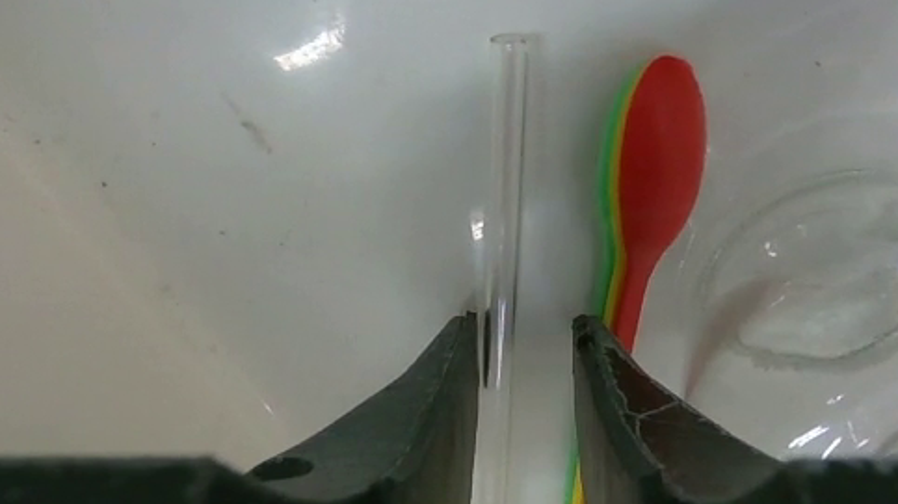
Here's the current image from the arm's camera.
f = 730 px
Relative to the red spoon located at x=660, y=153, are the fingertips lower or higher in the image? Lower.
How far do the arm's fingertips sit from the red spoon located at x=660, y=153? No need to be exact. 5 cm.
